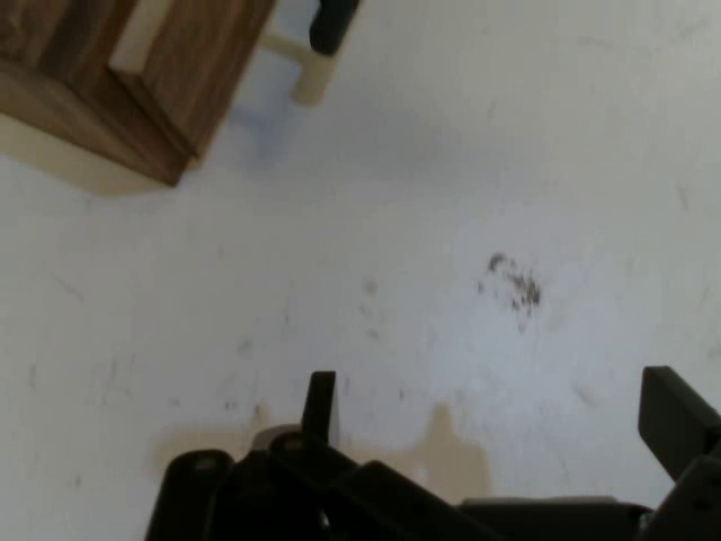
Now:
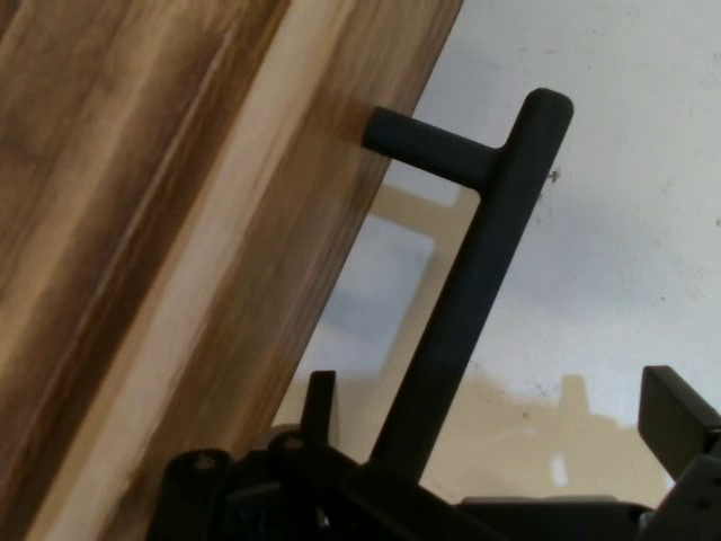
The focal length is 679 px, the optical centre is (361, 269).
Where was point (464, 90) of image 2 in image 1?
out of view
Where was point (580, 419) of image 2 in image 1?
out of view
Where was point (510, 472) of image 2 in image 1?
[433, 17]
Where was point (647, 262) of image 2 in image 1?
out of view
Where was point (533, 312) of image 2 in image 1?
out of view
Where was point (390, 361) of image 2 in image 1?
out of view
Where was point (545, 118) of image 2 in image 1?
out of view
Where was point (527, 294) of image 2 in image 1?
out of view
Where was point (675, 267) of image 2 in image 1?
out of view
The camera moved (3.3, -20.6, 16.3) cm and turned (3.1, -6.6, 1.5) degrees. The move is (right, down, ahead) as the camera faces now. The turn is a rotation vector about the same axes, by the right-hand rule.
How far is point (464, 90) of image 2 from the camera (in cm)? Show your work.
In image 1: out of view, so can't triangulate
Depth by eye ≈ 28.8 cm
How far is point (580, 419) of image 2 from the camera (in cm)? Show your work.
In image 1: out of view, so can't triangulate
Depth by eye ≈ 25.2 cm
